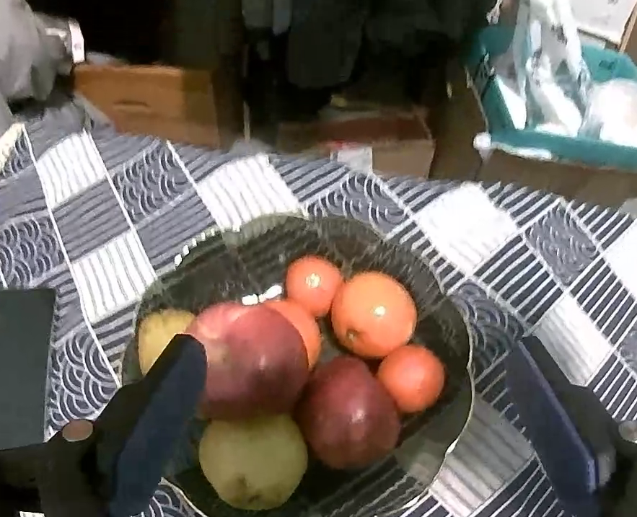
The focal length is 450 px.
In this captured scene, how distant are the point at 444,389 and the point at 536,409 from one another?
21.4 centimetres

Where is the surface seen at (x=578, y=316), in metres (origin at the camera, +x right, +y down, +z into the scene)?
(0.234, 0.057, 0.350)

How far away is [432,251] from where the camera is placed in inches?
14.85

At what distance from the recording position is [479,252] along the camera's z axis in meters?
0.370

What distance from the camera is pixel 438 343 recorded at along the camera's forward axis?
12.09 inches

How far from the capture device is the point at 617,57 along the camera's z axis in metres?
0.644

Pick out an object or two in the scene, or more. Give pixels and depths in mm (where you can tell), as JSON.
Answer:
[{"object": "dark glass bowl", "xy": [450, 425]}, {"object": "blue-and-white patterned tablecloth", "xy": [609, 310], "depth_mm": 359}]

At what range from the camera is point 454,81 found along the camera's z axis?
26.58 inches

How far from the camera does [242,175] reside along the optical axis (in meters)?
0.405

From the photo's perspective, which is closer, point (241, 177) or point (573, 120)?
point (241, 177)

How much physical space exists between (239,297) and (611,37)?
2.750ft

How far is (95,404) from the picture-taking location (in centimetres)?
30.5

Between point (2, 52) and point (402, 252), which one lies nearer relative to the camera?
point (402, 252)

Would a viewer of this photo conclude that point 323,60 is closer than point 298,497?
No

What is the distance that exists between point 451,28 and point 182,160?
436mm

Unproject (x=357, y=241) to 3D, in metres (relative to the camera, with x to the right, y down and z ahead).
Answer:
(0.031, -0.013, 0.357)

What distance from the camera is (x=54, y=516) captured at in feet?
0.180

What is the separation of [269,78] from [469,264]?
58.4cm
